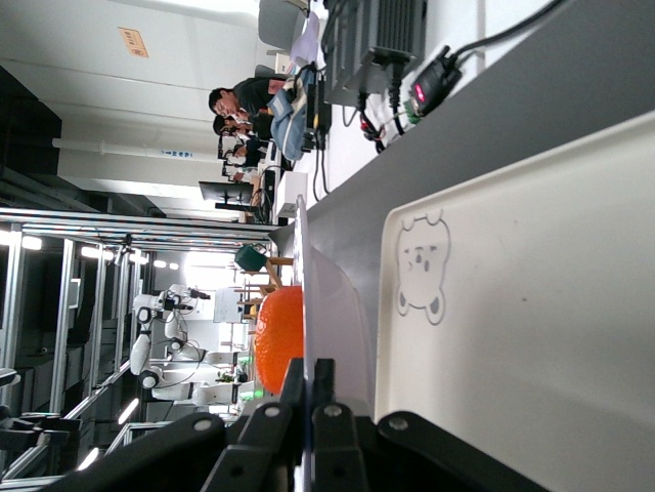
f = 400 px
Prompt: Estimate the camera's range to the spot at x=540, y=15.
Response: 26.3 centimetres

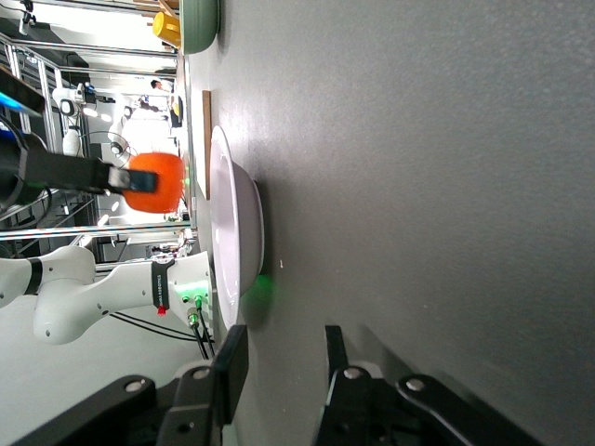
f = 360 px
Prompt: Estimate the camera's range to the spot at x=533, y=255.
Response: 8.6 centimetres

